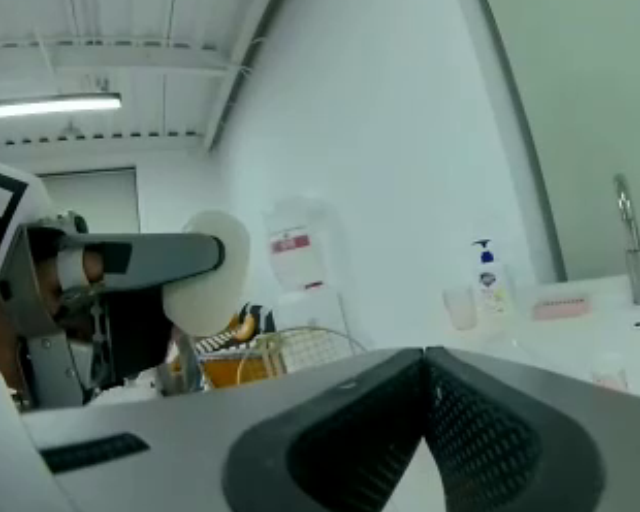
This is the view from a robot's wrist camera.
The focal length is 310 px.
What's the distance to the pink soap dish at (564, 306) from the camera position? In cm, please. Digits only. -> 55.7
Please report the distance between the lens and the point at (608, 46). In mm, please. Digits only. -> 436
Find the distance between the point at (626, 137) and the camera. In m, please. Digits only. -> 0.468
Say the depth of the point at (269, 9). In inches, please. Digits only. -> 82.4
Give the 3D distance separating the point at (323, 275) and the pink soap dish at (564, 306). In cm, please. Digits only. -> 130.5
